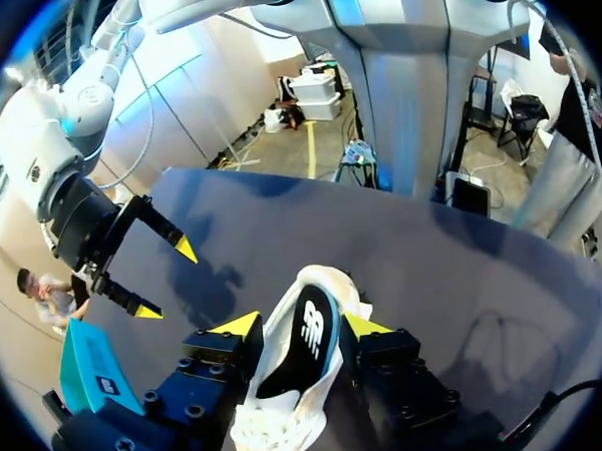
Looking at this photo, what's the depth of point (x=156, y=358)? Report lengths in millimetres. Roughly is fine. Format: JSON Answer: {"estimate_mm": 298}
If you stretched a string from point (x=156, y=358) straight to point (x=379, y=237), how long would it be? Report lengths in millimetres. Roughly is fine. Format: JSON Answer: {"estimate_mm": 498}
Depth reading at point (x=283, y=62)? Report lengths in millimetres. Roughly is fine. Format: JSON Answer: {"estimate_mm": 2234}
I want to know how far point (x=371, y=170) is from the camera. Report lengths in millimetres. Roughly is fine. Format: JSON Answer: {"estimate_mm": 1010}
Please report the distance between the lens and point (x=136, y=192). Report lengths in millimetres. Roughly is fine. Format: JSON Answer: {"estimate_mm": 1563}
